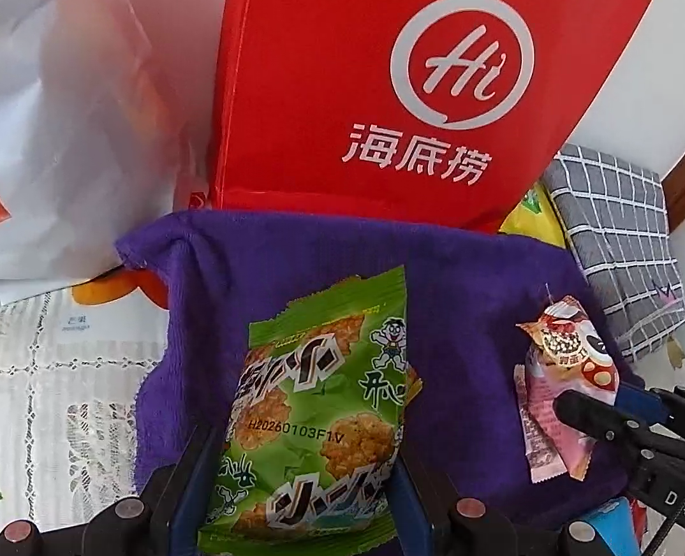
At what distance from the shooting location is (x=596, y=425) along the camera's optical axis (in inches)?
6.11

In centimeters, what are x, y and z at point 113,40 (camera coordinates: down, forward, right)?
(-10.6, 12.4, -9.1)

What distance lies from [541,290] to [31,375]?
368 mm

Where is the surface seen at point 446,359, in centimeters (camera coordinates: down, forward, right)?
(5.0, 24.0, 6.7)

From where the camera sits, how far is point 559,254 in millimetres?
317

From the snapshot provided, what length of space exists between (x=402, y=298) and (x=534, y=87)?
172mm

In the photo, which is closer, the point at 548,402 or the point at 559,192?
the point at 548,402

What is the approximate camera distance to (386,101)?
18.7cm

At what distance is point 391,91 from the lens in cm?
18.2

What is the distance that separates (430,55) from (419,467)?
0.177m

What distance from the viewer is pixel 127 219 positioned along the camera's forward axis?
7.15 inches

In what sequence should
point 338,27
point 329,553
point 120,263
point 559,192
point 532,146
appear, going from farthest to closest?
1. point 559,192
2. point 532,146
3. point 120,263
4. point 338,27
5. point 329,553

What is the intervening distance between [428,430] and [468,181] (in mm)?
158

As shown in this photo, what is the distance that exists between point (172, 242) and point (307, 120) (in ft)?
0.308

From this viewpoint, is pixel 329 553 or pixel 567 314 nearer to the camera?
pixel 329 553

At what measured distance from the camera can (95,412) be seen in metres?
0.155

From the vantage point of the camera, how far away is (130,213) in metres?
0.182

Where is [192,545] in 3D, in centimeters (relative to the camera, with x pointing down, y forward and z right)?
(6.1, 6.9, -3.3)

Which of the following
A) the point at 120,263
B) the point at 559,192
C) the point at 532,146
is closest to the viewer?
the point at 120,263

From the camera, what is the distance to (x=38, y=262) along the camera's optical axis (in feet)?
0.505

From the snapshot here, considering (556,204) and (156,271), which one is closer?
(156,271)

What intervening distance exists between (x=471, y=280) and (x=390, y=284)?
0.632 ft

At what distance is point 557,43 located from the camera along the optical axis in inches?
6.53
